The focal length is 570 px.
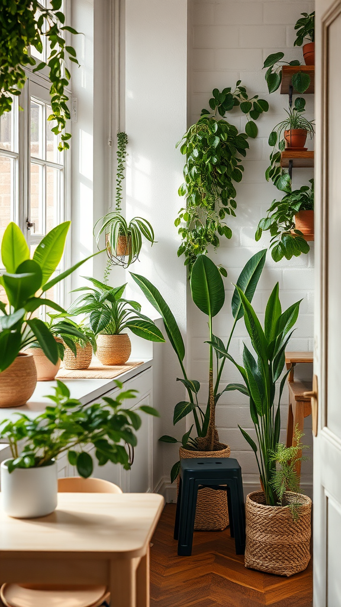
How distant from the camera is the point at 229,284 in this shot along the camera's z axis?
11.8 ft

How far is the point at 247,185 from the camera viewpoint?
11.8 feet

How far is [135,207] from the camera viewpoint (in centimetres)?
351

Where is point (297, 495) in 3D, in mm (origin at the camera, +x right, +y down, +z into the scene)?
(609, 921, 2748)

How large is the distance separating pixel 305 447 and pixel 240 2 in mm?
2686

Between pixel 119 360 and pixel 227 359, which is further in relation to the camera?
pixel 227 359

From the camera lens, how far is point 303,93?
3484 millimetres

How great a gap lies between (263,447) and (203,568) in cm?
62

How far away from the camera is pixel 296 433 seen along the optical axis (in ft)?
8.89

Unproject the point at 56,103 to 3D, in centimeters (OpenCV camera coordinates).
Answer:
(-39, -68, 195)

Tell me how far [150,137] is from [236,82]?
0.64 m

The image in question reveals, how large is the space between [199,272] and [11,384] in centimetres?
139

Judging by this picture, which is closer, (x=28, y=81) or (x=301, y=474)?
(x=28, y=81)

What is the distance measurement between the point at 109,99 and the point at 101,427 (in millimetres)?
2892

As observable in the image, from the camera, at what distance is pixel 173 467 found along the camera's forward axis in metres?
3.25

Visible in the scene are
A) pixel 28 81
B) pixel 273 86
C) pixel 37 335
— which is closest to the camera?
pixel 37 335

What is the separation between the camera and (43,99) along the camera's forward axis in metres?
2.95

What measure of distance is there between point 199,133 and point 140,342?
1.26 metres

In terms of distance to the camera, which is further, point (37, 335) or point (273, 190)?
point (273, 190)

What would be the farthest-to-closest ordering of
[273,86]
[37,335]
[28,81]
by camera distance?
[273,86], [28,81], [37,335]

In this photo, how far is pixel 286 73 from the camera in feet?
10.6

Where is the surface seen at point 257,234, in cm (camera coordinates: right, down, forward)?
(52, -41, 341)

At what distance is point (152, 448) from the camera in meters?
3.25
